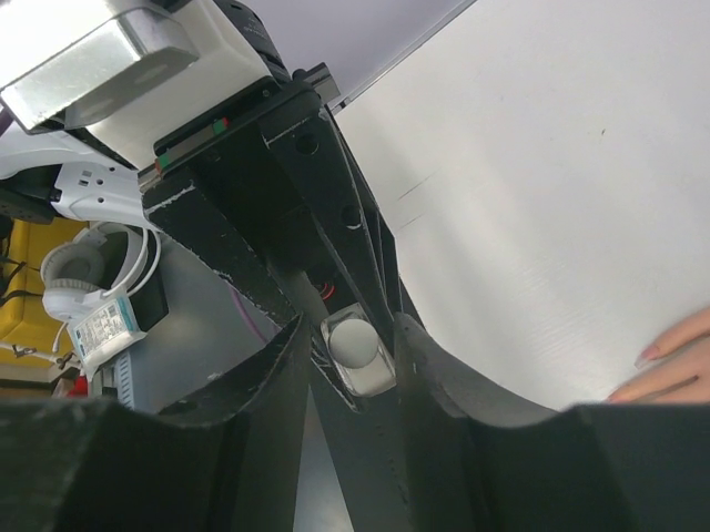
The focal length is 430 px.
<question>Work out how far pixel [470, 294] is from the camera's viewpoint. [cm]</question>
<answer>47.5 centimetres</answer>
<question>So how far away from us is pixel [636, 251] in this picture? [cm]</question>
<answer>40.5 centimetres</answer>
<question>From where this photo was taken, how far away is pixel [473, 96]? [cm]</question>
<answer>55.8 centimetres</answer>
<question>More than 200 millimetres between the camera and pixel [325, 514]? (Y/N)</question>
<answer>Y</answer>
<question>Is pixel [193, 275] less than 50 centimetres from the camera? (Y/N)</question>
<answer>N</answer>
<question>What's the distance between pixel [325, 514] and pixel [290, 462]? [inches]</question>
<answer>17.4 inches</answer>
